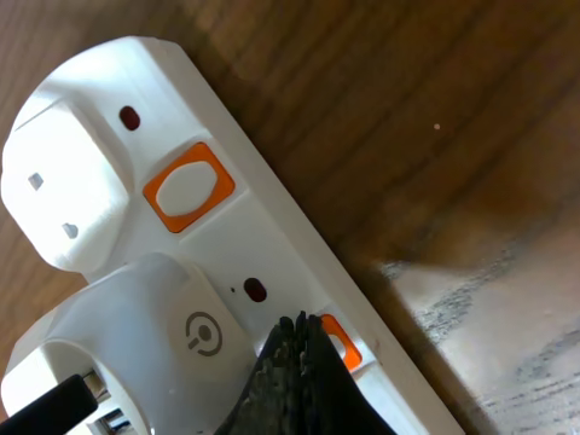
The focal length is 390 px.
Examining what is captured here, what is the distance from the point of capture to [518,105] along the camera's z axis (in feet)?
0.288

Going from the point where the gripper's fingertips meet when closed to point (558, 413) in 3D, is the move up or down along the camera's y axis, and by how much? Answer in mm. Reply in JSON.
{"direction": "down", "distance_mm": 17}

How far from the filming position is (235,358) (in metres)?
0.086

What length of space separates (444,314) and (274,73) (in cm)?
8.1

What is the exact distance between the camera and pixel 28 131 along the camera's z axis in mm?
109

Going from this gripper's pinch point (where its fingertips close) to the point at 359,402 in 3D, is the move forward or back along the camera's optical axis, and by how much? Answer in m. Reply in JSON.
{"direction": "back", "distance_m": 0.037}

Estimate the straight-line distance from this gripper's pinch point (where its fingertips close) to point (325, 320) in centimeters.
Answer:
1.5

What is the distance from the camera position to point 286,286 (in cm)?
10.0

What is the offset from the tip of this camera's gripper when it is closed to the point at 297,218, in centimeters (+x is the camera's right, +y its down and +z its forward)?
(0.4, -3.4, 1.5)

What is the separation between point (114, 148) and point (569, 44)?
10.8cm

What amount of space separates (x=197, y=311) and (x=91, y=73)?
6.8 centimetres

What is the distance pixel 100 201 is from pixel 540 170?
110 mm

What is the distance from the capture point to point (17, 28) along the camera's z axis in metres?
0.139

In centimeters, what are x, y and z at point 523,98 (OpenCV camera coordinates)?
(5.2, -2.6, 8.7)

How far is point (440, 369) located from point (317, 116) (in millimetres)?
80

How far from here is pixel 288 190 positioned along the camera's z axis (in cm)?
11.5

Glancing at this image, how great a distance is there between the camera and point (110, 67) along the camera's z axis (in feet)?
0.328

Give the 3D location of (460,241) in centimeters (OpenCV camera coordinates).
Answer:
(4.4, 0.6, 10.1)

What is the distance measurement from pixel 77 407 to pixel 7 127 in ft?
0.435

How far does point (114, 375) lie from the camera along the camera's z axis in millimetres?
74

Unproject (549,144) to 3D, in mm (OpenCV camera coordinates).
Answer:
(58, -16, 88)

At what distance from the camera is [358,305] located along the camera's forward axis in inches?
4.25
